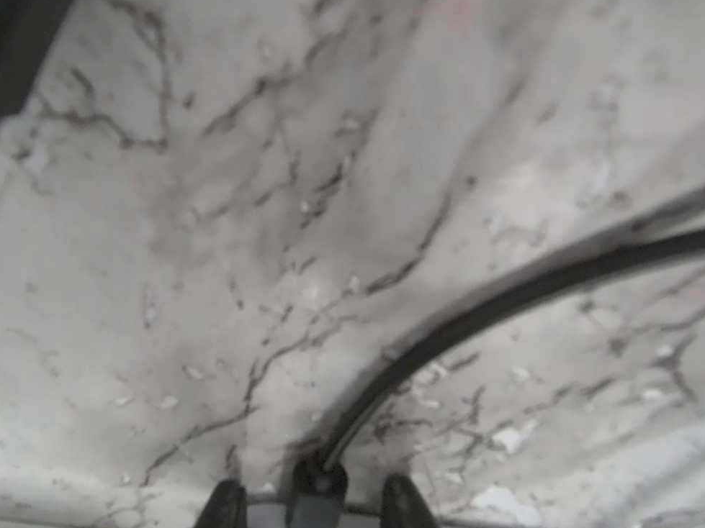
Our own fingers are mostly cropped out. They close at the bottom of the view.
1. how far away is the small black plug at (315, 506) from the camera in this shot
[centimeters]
9.1
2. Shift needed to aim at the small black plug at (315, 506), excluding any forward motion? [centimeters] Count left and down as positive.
[-0.2, -0.5]
